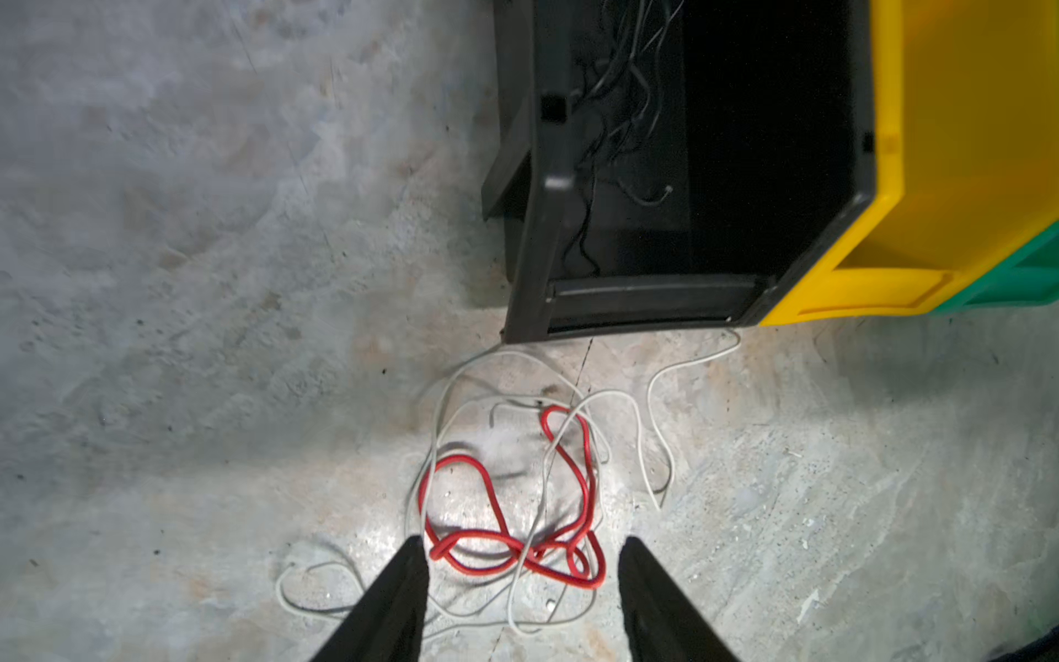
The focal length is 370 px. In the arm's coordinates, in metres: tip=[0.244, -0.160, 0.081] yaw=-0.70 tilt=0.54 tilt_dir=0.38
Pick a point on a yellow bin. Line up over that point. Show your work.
Yellow bin: pixel (932, 106)
Going straight down, the gripper lands at: (473, 464)
Error right in the image ≈ 0.231 m
Error up in the image ≈ 0.163 m
Image right, in the arm's axes = (cos(yaw), sin(yaw)) = (cos(-0.70), sin(-0.70)) = (0.765, -0.644)
Image up, in the arm's axes = (-sin(yaw), cos(yaw)) = (0.644, 0.765)
Move = error right · image right + error up · image up = 0.231 · (0.765, -0.644) + 0.163 · (0.644, 0.765) = (0.282, -0.024) m
Goal = tip + move = (0.244, -0.160) + (0.282, -0.024) = (0.526, -0.184) m
Distance to move = √(0.282² + (-0.024)²) = 0.283 m
Lined up already (within 0.02 m)? 0.283 ≥ 0.02, so no
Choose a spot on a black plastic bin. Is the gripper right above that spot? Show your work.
Black plastic bin: pixel (759, 150)
Going straight down, the gripper lands at: (473, 464)
Error right in the image ≈ 0.113 m
Error up in the image ≈ 0.125 m
Image right, in the arm's axes = (cos(yaw), sin(yaw)) = (cos(-0.70), sin(-0.70)) = (0.765, -0.644)
Image up, in the arm's axes = (-sin(yaw), cos(yaw)) = (0.644, 0.765)
Move = error right · image right + error up · image up = 0.113 · (0.765, -0.644) + 0.125 · (0.644, 0.765) = (0.167, 0.023) m
Goal = tip + move = (0.244, -0.160) + (0.167, 0.023) = (0.411, -0.137) m
Distance to move = √(0.167² + 0.023²) = 0.169 m
Lined up (within 0.02 m)? 0.169 ≥ 0.02, so no
